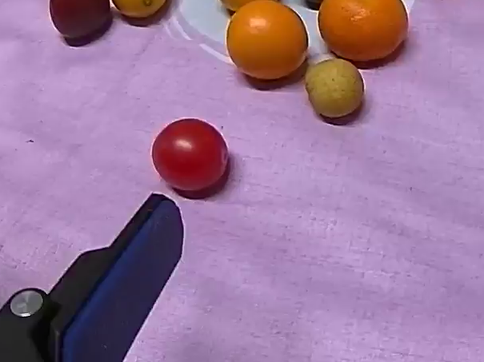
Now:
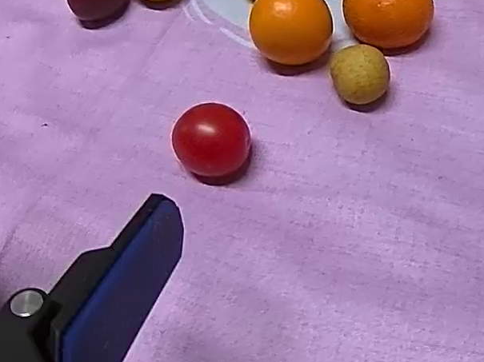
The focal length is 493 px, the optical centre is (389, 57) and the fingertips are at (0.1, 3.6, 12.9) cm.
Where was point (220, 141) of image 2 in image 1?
[197, 156]
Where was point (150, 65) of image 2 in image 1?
[130, 82]
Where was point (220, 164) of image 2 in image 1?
[198, 178]
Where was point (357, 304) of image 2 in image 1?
[327, 313]
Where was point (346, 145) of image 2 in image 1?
[319, 157]
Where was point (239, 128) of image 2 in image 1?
[216, 142]
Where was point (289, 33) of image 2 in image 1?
[264, 48]
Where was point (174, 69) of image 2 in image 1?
[153, 85]
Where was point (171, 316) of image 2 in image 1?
[151, 325]
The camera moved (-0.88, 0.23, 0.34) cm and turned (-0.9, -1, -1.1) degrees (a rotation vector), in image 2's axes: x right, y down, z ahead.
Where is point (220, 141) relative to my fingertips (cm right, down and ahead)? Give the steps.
Match in image 1: (197, 156)
Lens distortion: too large to triangulate
Depth by eye: about 17.3 cm
Right of the camera: about -6.3 cm
Down from the camera: about 3.1 cm
Offset = (right, down, depth) - fingertips = (-6.3, 3.1, 17.3) - (0.1, 3.6, 12.9) = (-6.4, -0.5, 4.4) cm
Between the fingers? no
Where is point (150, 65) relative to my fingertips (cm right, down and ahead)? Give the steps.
Match in image 1: (130, 82)
Lens distortion: too large to triangulate
Depth by eye: about 22.6 cm
Right of the camera: about -12.0 cm
Down from the camera: about 0.4 cm
Offset = (right, down, depth) - fingertips = (-12.0, 0.4, 22.6) - (0.1, 3.6, 12.9) = (-12.1, -3.2, 9.7) cm
Between the fingers? no
